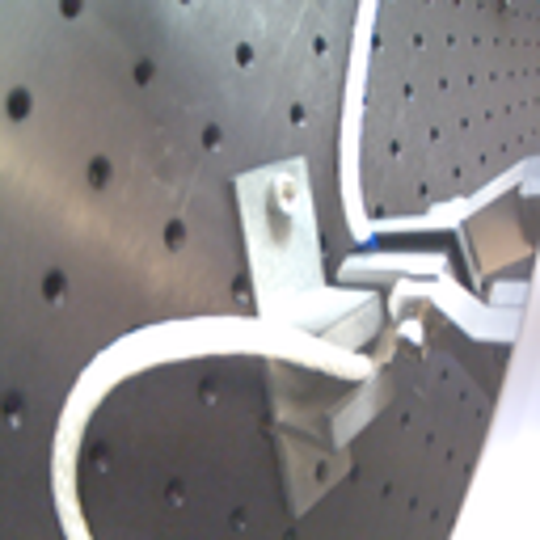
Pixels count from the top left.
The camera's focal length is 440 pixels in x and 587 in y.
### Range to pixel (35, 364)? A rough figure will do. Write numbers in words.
Ten centimetres

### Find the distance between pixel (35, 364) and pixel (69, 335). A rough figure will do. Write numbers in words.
One centimetre

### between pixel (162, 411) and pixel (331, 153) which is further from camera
Pixel (331, 153)

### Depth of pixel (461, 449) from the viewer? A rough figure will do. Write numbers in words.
Twenty-two centimetres

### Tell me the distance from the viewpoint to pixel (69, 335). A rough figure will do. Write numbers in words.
Ten centimetres

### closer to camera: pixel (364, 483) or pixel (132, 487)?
Pixel (132, 487)

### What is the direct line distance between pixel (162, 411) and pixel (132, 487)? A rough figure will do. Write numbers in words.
Two centimetres

